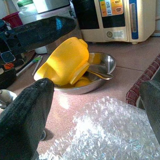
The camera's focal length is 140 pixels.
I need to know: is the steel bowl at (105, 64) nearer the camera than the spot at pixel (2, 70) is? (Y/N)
N
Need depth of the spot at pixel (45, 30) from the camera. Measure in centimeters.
15.6 cm
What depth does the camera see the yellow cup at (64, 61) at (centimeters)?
24.5 cm
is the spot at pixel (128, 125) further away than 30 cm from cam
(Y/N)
N
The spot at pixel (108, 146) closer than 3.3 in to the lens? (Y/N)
N
